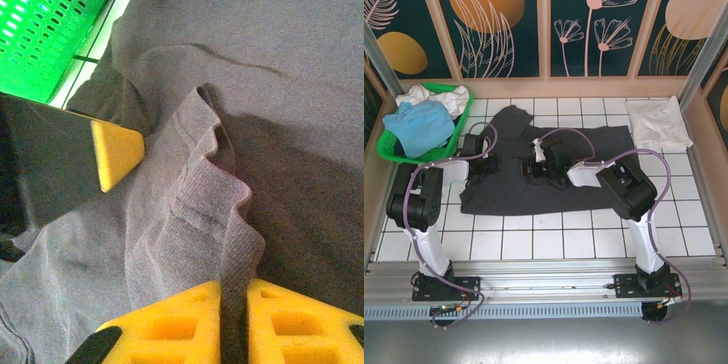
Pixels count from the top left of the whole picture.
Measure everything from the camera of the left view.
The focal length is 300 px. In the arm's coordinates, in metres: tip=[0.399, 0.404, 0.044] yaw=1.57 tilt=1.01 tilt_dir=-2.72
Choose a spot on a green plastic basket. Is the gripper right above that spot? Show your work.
Green plastic basket: at (37, 38)
Spot straight below the gripper: (269, 298)
Error right in the picture ≈ -0.177 m
Error up in the picture ≈ 0.213 m
Picture right, in the arm's axes = (cos(yaw), sin(yaw)) = (cos(1.57), sin(1.57)) = (0.001, 1.000)
Picture up, in the arm's axes = (-sin(yaw), cos(yaw)) = (-1.000, 0.001)
Move = error right * picture right + error up * picture up = -0.177 * (0.001, 1.000) + 0.213 * (-1.000, 0.001) = (-0.213, -0.177) m
New position = tip + move = (0.399, 0.404) + (-0.213, -0.177) = (0.186, 0.227) m
Distance to move = sqrt((-0.213)^2 + (-0.177)^2) = 0.277 m
Lined up (within 0.02 m)? 0.277 >= 0.02, so no
